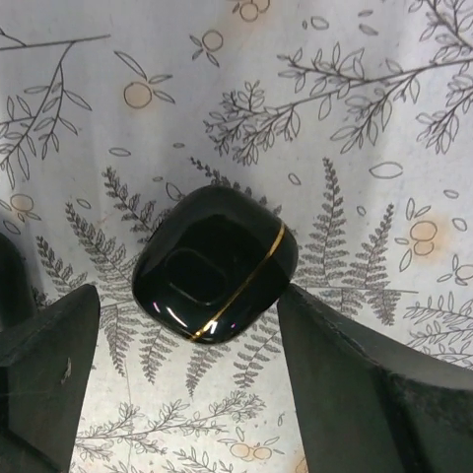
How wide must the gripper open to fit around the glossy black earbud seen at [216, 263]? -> ~1.7 inches.
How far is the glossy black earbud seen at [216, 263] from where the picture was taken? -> ~5.1 inches.
